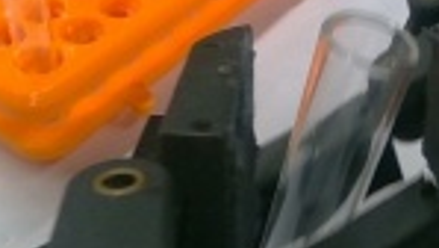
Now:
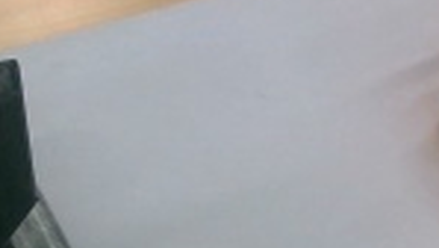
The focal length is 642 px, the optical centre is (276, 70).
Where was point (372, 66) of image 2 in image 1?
out of view
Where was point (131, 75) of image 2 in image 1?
out of view
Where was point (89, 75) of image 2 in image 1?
out of view
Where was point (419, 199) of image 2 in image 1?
out of view
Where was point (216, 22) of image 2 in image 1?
out of view
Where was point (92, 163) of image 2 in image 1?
out of view
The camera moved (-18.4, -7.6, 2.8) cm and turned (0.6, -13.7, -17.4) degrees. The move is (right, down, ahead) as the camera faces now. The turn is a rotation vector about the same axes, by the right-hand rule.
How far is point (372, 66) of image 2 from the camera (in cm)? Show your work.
In image 1: out of view, so can't triangulate
Estimated depth ≈ 32.7 cm
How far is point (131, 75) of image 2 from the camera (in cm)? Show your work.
In image 1: out of view, so can't triangulate
Estimated depth ≈ 29.2 cm
